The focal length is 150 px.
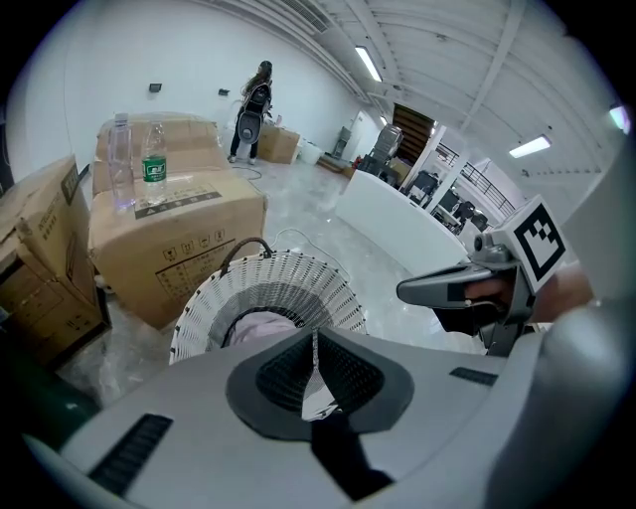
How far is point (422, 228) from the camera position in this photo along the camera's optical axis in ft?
4.263

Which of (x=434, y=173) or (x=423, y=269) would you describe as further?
(x=434, y=173)

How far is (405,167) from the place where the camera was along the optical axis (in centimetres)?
320.6

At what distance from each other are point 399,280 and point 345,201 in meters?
1.052

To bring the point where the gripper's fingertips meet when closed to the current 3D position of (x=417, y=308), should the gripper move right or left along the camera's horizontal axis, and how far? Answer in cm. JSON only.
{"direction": "right", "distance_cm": 91.2}

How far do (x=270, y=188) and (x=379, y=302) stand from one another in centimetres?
162.6

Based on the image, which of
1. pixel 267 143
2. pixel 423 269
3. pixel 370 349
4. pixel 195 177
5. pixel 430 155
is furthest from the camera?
pixel 430 155

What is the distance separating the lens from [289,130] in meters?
2.286

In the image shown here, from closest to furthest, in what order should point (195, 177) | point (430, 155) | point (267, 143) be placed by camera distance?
point (195, 177), point (267, 143), point (430, 155)

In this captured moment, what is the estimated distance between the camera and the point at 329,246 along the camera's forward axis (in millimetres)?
1255

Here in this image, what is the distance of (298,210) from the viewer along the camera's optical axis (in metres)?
1.498

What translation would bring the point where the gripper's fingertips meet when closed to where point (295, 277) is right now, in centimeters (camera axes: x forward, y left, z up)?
(37.5, 6.8, -2.3)

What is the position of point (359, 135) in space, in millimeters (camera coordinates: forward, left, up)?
(4044, -1488, 3902)

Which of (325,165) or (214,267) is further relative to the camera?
(325,165)

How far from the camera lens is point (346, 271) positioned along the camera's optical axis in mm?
1105

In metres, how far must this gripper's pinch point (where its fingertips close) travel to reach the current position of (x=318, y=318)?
0.449

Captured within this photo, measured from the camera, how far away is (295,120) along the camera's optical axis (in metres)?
2.729

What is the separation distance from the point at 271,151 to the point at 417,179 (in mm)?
3300

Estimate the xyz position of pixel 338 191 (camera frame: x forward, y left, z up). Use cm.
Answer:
(253.6, -43.7, 112.9)

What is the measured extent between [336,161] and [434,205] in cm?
291.4

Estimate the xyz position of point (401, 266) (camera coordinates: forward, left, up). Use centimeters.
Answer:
(150.5, -96.8, -13.7)

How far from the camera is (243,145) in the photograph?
1.995 m

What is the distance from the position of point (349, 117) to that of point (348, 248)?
187.31 inches

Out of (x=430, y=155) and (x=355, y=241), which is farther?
(x=430, y=155)

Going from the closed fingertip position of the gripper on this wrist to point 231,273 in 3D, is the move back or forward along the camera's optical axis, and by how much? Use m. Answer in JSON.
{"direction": "forward", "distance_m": 0.207}

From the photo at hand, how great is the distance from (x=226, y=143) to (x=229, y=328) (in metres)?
2.978

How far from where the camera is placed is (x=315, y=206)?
1.716 metres
